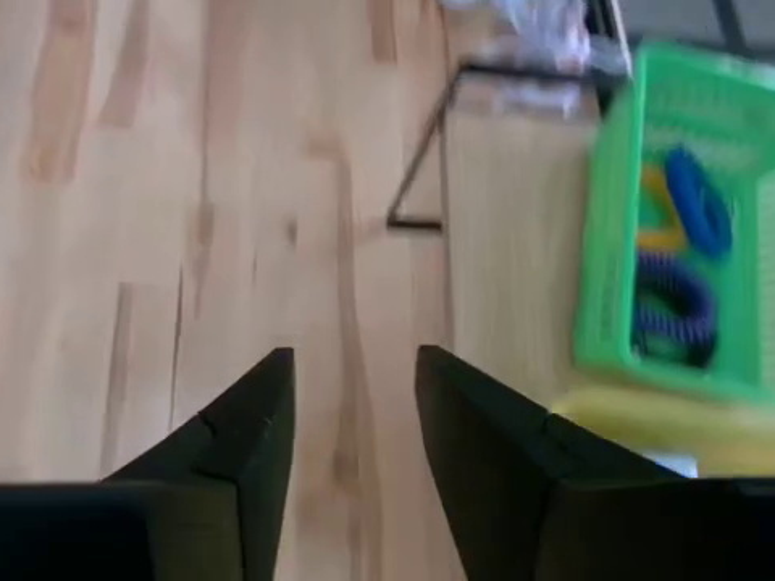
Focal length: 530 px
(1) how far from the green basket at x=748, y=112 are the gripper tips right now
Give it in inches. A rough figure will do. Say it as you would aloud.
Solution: ten inches
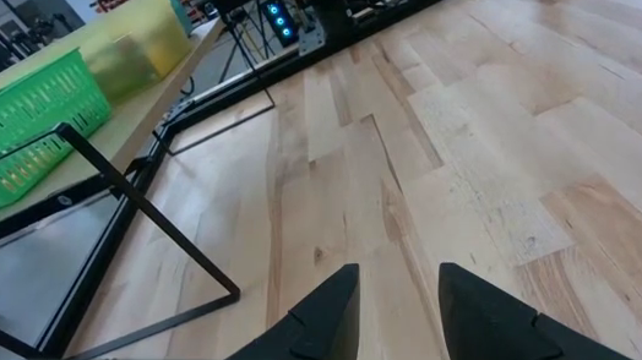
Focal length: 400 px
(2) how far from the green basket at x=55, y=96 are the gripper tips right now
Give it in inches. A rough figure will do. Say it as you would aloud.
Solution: eleven inches
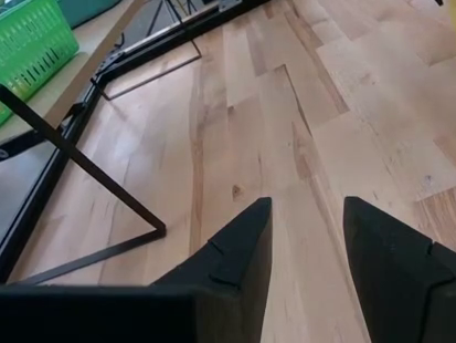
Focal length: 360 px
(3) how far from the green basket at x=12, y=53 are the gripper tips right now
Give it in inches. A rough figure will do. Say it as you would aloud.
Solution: twelve inches
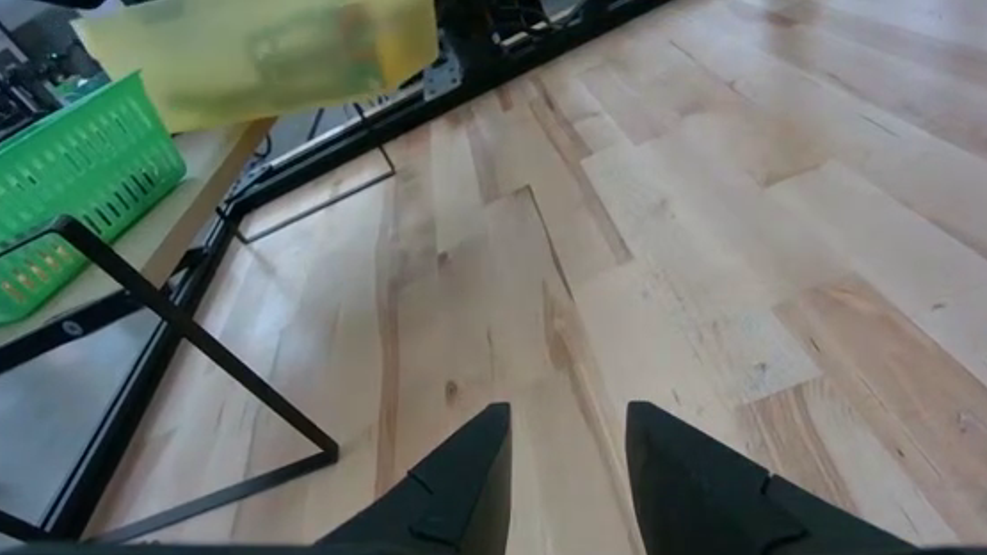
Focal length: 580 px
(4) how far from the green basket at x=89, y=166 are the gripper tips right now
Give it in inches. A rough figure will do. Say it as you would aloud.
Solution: twelve inches
